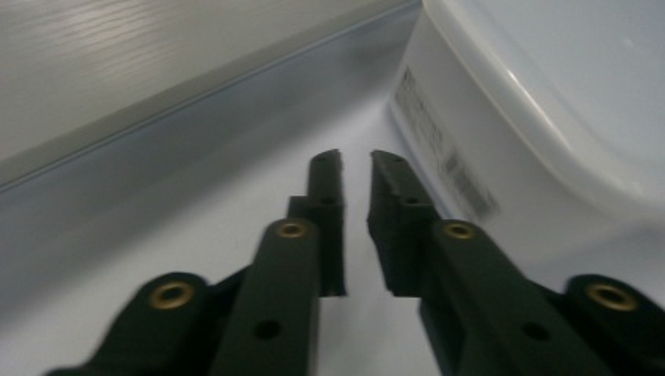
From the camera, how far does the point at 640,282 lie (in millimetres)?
149

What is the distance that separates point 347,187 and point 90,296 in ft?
0.320

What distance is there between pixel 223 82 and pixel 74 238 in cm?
8.5

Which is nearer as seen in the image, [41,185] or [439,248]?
[439,248]

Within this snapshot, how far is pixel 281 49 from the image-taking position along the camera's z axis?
165 mm

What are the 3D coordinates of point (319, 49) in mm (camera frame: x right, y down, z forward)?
(-7, -76, 185)

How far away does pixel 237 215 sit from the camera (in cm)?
13.1

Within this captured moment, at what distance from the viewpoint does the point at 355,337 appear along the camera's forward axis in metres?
0.116

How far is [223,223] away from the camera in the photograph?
0.420ft

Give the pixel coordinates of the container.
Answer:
[501,148]

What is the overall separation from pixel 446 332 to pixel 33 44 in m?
0.179

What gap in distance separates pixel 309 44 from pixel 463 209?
11.4cm

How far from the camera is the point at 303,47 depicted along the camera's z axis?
0.579ft

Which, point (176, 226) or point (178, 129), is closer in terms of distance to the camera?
point (176, 226)

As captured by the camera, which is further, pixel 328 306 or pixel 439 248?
pixel 328 306

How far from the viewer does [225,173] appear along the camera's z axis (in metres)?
0.138

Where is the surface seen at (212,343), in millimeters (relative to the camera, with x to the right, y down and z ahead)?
(-22, 29, 62)

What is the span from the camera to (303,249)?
0.231 feet
